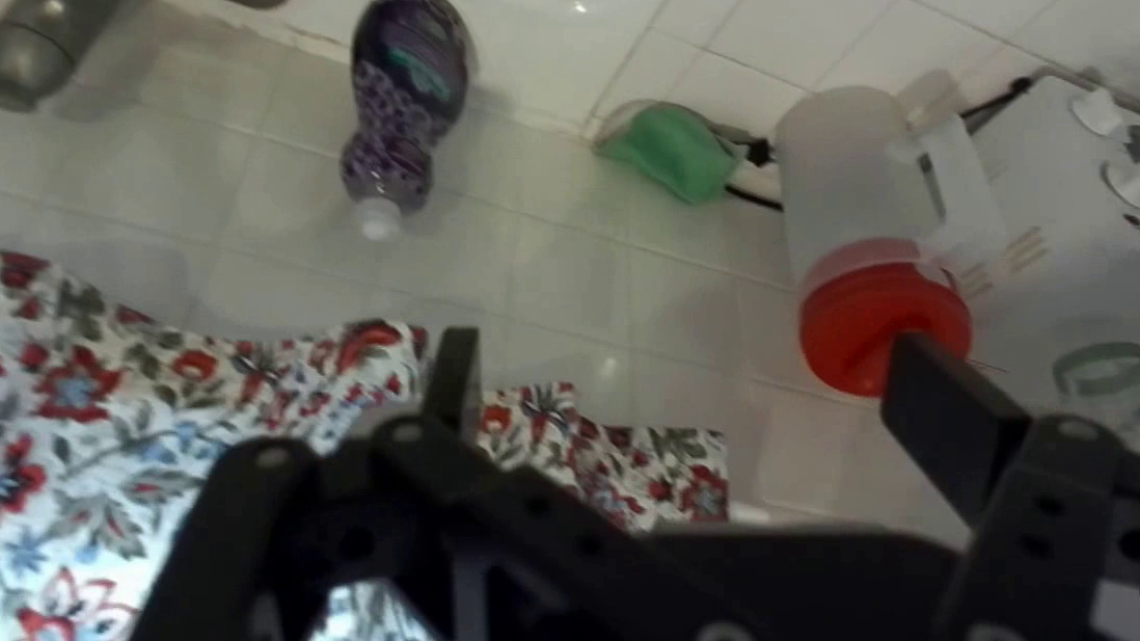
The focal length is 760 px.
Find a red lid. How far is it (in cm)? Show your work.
Position in the image: (867, 314)
Endpoints: (805, 360), (955, 291)
Span in pixels = sqrt((955 - 805)^2 + (360 - 291)^2) = 165 px
Physical span ≈ 11.6 cm
Depth = focal length * physical span / span in pixels = 760 * 11.6 / 165 = 53.4 cm
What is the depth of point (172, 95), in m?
0.591
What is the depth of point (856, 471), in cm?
65.5
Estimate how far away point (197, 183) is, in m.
0.558
